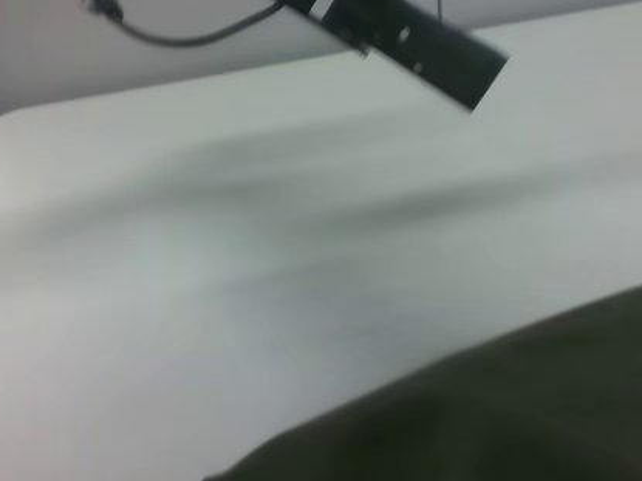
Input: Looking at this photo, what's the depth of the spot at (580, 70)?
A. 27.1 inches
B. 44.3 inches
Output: A
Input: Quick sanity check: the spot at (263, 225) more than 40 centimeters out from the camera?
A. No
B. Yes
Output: B
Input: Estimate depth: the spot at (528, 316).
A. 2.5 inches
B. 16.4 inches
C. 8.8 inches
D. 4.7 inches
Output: B
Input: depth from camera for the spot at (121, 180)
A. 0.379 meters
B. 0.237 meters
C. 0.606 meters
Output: C
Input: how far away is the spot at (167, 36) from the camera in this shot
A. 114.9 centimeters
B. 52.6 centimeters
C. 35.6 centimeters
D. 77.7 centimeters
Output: D
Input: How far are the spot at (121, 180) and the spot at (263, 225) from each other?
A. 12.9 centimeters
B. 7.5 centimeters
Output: A
